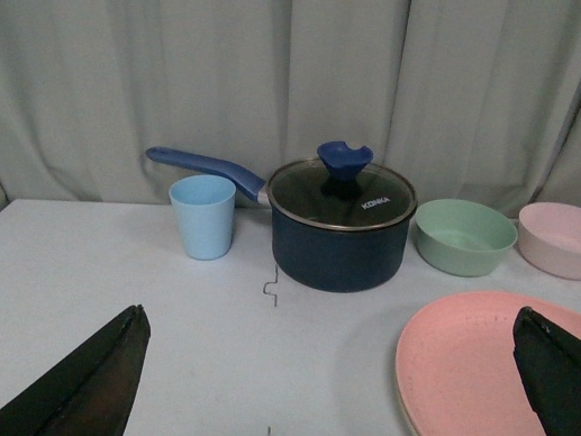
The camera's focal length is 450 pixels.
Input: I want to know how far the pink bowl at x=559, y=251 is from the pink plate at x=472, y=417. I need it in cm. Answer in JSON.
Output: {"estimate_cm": 25.9}
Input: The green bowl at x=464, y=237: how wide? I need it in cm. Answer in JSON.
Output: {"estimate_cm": 11.6}
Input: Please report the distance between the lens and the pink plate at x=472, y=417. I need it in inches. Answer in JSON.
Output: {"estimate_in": 14.1}
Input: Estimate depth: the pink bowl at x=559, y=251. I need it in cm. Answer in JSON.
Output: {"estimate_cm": 51.5}
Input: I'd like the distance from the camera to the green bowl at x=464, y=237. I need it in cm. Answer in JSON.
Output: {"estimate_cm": 59.8}
